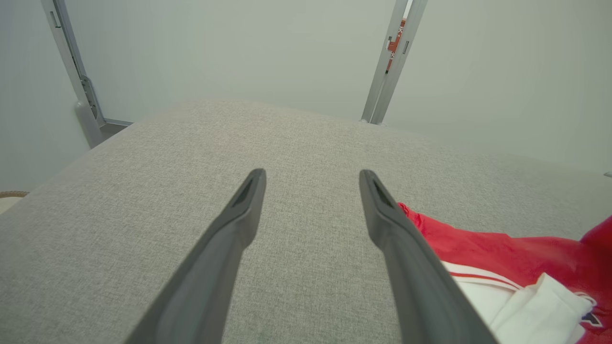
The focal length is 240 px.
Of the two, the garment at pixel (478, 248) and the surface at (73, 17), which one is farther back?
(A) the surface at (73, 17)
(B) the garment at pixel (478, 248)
A
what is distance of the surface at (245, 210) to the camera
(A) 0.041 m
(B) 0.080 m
B
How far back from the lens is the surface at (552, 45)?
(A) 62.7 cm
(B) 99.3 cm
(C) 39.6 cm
A
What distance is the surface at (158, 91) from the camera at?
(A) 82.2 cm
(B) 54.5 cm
A
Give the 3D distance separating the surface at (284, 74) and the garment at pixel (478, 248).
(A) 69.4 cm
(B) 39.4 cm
A
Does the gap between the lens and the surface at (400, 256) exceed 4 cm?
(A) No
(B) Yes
B
